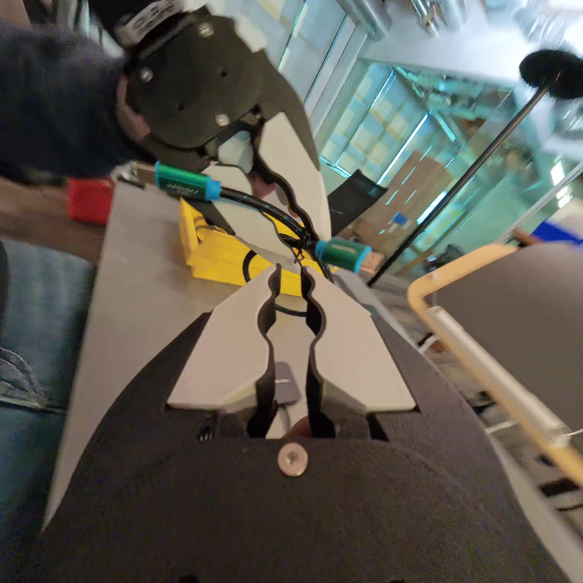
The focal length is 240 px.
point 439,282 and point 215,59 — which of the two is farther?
point 439,282

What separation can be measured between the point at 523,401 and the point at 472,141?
428.2cm

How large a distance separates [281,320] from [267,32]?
5241mm

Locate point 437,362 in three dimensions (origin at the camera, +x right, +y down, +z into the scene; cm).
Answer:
(149.5, 72.6, 250.6)

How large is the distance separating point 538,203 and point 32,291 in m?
4.625

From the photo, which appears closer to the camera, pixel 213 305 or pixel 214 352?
pixel 214 352

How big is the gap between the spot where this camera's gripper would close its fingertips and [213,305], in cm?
27.9

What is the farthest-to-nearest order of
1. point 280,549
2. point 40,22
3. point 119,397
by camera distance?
point 40,22 → point 119,397 → point 280,549

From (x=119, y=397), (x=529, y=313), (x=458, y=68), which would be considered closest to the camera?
(x=119, y=397)

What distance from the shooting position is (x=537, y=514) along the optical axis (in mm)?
443

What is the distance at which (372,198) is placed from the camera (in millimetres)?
1260

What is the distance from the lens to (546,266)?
43.7cm

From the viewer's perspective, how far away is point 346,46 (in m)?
4.172

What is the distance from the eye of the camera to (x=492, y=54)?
2.602m

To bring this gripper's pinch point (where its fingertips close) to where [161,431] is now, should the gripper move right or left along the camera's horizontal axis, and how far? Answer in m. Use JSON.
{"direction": "left", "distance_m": 0.031}

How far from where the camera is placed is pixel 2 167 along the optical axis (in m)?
0.249

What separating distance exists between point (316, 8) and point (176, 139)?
566.1cm

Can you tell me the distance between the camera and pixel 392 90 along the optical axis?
4708 millimetres

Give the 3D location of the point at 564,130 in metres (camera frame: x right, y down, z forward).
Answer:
(2.999, -1.769, 2.686)

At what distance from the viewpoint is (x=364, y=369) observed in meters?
0.073

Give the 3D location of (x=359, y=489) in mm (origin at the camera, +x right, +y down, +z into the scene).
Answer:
(13, 37, 46)

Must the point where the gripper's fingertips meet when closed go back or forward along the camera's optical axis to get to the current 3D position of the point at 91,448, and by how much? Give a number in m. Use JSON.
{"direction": "back", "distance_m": 0.098}

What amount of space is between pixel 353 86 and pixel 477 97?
1995 millimetres

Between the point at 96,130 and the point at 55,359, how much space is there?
22.4 cm

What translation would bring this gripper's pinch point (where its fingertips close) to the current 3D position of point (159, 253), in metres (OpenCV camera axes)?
(-0.228, -0.051, 0.270)

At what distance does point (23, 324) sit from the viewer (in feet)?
0.805
